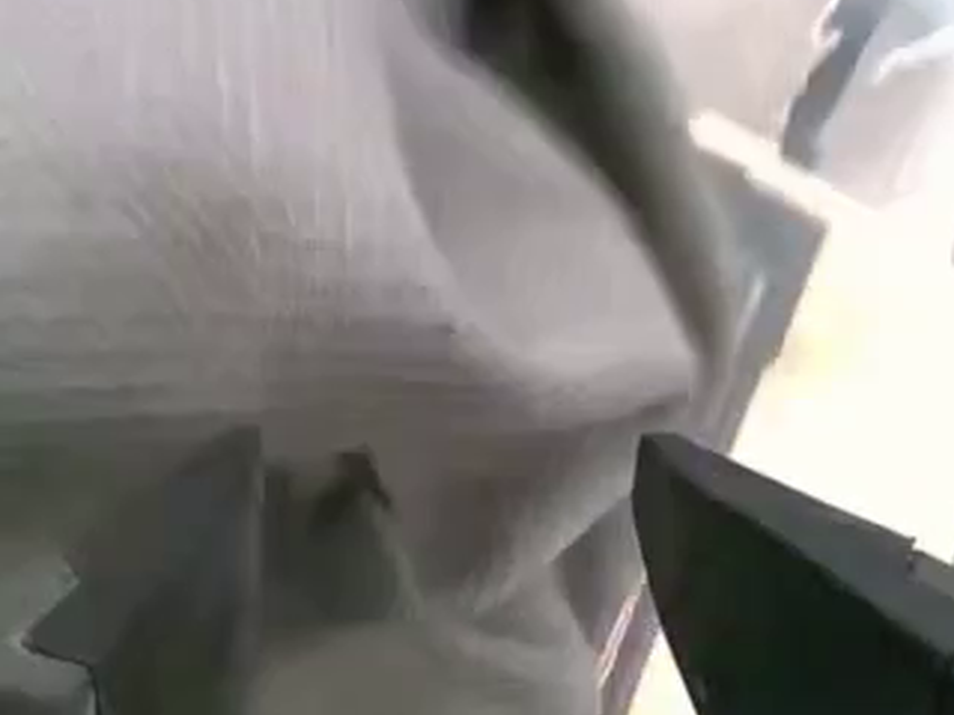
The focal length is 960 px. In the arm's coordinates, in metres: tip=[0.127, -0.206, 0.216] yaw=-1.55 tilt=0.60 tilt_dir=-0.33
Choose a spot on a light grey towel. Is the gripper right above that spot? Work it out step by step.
Light grey towel: pixel (150, 210)
Going straight down, the gripper lands at: (249, 485)
Gap right in the picture ~ -0.036 m
Gap up in the picture ~ 0.035 m
Picture right, in the arm's axes = (cos(yaw), sin(yaw)) = (cos(-1.55), sin(-1.55)) = (0.021, -1.000)
Picture up, in the arm's axes = (-sin(yaw), cos(yaw)) = (1.000, 0.021)
Move = gap right * picture right + gap up * picture up = -0.036 * (0.021, -1.000) + 0.035 * (1.000, 0.021) = (0.034, 0.037) m
Target = tip + move = (0.127, -0.206) + (0.034, 0.037) = (0.161, -0.169) m
Distance to move = sqrt(0.034**2 + 0.037**2) = 0.050 m
Lined up (within 0.02 m)? 0.050 >= 0.02, so no
